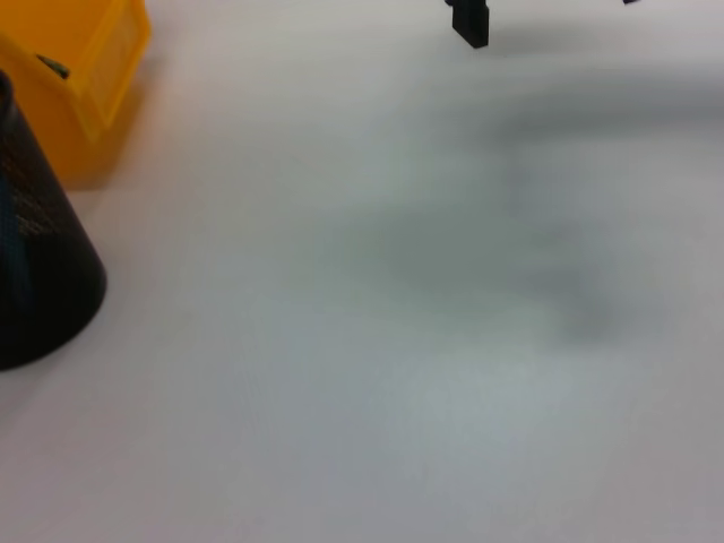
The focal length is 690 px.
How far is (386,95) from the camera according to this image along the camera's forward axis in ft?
1.35

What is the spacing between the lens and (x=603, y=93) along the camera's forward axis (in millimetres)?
388

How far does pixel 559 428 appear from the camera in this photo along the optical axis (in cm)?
25.1

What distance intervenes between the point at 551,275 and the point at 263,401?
135 millimetres

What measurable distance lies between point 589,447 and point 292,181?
7.89 inches

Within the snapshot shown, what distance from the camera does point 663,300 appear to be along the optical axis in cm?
28.6

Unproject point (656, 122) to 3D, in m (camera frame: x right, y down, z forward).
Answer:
(0.159, -0.080, 0.366)

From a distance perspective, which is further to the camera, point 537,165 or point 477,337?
point 537,165

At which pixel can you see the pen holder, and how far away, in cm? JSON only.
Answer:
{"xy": [34, 284], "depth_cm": 28.5}

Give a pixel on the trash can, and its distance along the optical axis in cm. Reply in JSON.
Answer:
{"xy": [92, 79], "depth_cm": 35.4}

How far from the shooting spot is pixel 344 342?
0.943 feet

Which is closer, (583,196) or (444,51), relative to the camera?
(583,196)

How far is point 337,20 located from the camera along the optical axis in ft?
1.57

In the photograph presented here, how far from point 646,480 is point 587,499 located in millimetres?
22

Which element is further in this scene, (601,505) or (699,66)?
(699,66)

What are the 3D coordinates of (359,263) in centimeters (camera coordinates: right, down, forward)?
(0.2, -0.5, 31.8)

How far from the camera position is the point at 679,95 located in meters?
0.38

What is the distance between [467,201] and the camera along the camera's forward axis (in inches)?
13.35

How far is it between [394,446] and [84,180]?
0.788 feet
